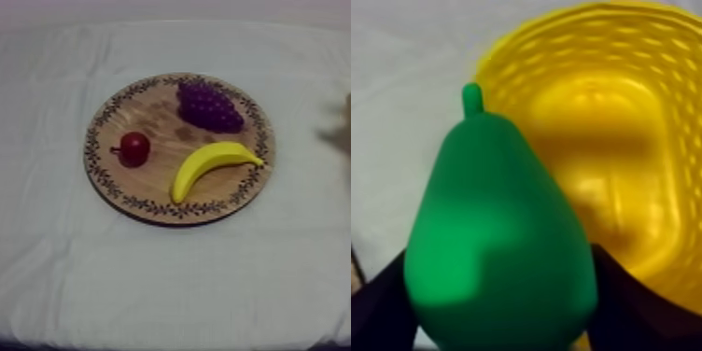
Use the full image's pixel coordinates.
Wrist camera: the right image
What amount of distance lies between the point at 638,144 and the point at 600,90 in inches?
2.33

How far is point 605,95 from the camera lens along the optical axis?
1.028ft

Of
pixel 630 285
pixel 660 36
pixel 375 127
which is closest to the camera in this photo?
pixel 630 285

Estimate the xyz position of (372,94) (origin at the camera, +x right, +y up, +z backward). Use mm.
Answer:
(-155, 82, -335)

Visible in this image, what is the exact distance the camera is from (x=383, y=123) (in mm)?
331

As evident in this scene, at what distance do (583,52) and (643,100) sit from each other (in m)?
0.07

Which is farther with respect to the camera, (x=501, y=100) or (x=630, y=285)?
(x=501, y=100)

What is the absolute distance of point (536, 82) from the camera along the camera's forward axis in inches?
11.82

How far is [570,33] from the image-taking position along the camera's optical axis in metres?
0.25

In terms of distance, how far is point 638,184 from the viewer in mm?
305

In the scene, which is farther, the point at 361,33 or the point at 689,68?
the point at 361,33

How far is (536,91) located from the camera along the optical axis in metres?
0.31

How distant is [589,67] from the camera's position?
0.30 meters

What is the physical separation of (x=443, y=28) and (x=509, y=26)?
0.07 m

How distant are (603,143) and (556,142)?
41mm

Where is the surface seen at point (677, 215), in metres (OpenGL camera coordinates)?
(0.132, -0.035, -0.296)

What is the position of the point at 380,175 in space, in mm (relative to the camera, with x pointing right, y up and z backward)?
(-139, 0, -328)

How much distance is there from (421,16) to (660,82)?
24.4 centimetres

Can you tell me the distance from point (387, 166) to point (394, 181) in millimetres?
16

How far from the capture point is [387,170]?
0.33 m

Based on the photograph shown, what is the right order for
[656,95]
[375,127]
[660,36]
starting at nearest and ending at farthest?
[660,36]
[656,95]
[375,127]

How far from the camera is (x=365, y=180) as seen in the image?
329 mm
